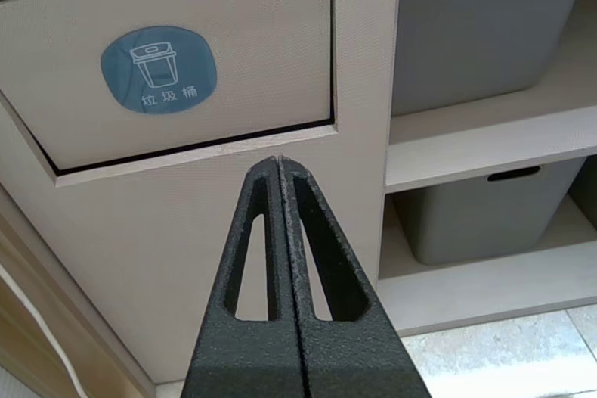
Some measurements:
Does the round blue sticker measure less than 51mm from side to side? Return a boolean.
false

